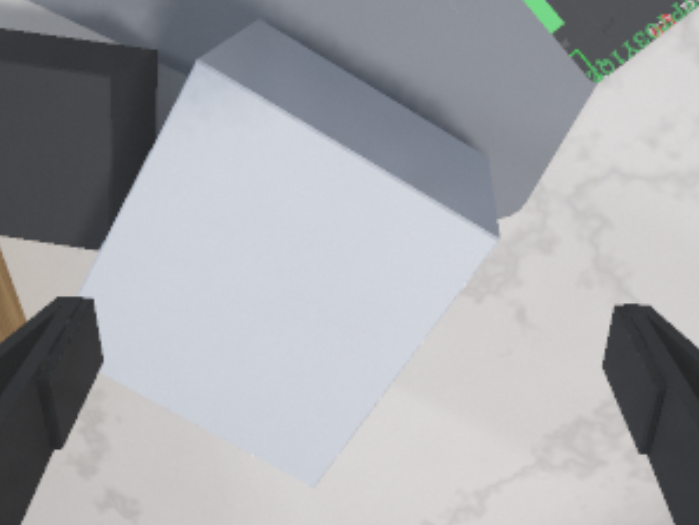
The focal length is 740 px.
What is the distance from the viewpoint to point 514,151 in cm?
26.4

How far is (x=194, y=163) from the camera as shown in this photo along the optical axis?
0.679 ft

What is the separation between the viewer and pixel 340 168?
20.2cm

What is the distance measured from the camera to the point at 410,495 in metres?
0.345

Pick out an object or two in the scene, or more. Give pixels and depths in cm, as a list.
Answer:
- box (285, 250): 21.6 cm

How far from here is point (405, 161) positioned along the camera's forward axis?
216 mm

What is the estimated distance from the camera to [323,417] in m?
0.242
